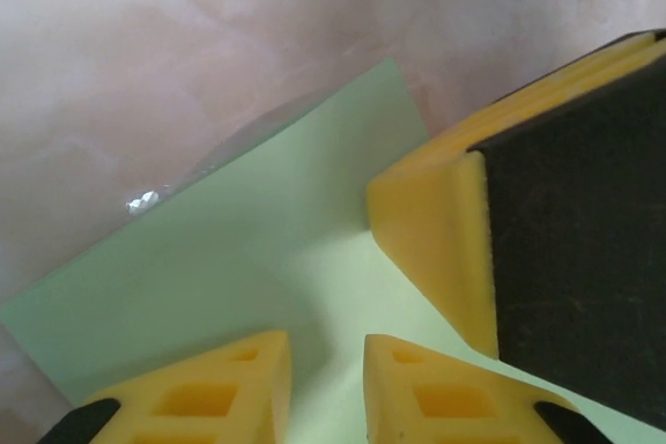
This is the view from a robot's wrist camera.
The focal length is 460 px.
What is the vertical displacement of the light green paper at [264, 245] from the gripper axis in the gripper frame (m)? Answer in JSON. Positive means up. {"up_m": 0.020}
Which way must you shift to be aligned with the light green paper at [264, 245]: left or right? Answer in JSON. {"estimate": "left"}
